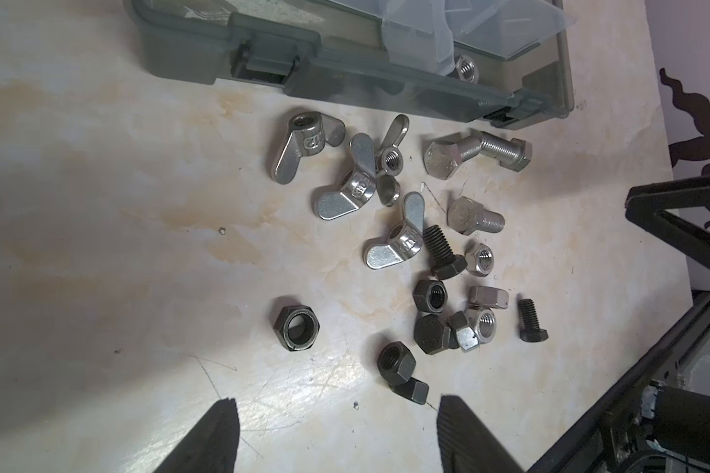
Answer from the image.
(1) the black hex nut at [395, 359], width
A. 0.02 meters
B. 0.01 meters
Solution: A
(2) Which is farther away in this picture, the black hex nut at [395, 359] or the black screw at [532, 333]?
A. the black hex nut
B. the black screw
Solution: B
